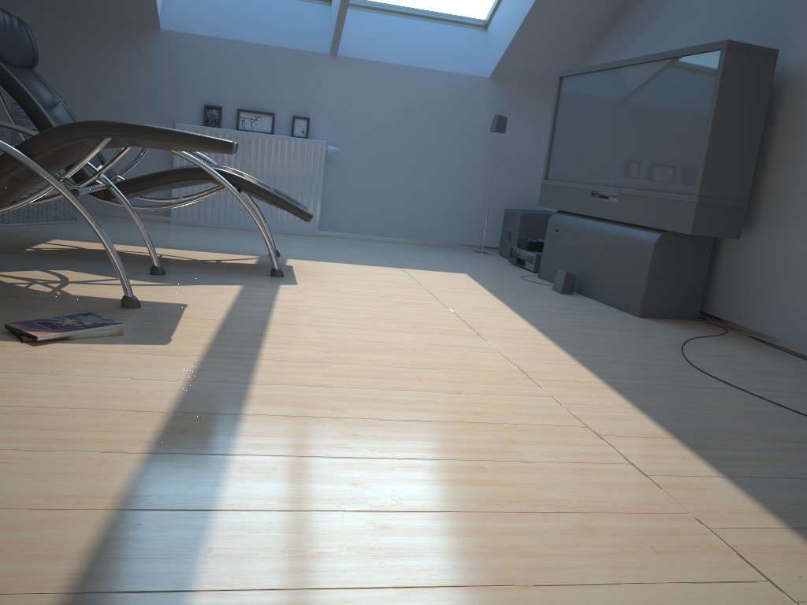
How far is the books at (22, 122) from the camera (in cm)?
479.0
